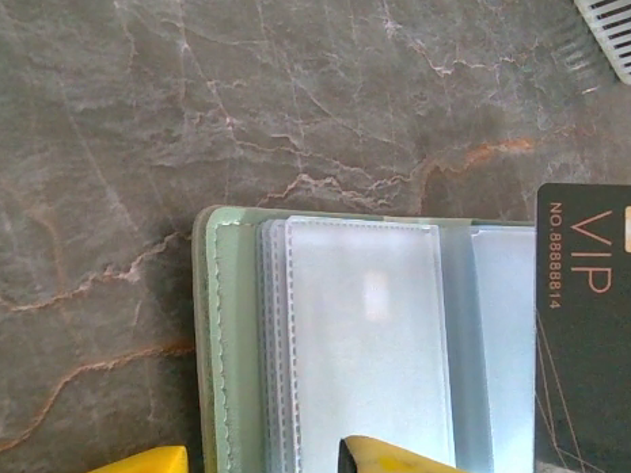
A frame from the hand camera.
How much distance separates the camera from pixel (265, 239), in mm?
101 millimetres
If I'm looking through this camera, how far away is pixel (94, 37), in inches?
3.7 inches
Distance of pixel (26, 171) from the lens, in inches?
3.2 inches
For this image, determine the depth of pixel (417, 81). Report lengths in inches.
6.5 inches
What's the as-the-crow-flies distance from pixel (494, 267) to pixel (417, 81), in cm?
6.0 centimetres
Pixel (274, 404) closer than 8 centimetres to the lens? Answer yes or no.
no
